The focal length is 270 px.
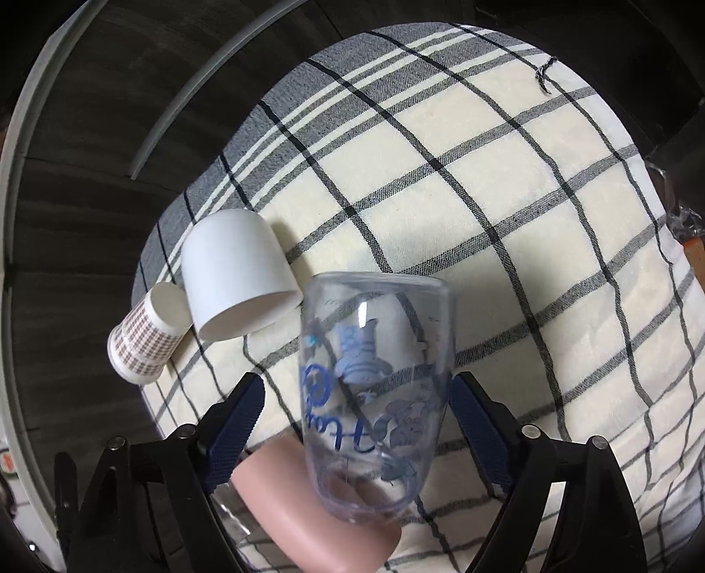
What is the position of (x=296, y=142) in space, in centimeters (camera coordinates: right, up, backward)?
(-4.6, 12.2, -17.7)

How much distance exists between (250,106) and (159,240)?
47.3cm

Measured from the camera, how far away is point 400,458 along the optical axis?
91 millimetres

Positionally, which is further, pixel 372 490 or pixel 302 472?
pixel 302 472

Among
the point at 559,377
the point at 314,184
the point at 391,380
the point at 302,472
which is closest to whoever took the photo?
the point at 391,380

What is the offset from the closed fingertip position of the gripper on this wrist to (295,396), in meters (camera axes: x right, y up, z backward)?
(-0.044, -0.030, -0.052)

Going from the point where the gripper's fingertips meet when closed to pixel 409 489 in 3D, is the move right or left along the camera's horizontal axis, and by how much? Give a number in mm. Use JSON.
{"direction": "right", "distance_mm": 21}

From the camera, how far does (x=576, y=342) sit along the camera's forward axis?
11.5cm

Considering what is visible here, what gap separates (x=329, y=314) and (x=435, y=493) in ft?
0.49

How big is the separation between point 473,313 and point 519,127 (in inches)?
4.86

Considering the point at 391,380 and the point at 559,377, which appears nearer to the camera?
the point at 391,380

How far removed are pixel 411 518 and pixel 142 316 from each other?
0.27 m

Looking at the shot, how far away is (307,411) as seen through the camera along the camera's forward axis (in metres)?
0.10

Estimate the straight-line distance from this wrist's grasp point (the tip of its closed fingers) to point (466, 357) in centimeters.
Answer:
6.2

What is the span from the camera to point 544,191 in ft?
0.39

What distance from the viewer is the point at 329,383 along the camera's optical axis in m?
0.09

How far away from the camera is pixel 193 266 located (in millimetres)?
130

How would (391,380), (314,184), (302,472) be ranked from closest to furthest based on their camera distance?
1. (391,380)
2. (302,472)
3. (314,184)

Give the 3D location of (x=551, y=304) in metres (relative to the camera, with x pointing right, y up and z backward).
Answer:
(0.107, -0.001, -0.122)

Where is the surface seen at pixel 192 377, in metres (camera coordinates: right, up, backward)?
(-0.164, -0.074, -0.228)

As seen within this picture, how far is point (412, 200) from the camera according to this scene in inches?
5.86

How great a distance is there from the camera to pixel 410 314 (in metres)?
0.09

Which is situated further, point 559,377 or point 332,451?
point 559,377

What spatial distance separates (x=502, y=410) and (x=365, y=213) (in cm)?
13.0

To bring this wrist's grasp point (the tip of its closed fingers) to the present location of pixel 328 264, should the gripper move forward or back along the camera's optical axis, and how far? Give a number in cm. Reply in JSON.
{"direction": "forward", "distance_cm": 3.9}

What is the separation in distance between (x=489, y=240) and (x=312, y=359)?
11.1 cm

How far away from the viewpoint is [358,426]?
0.298 feet
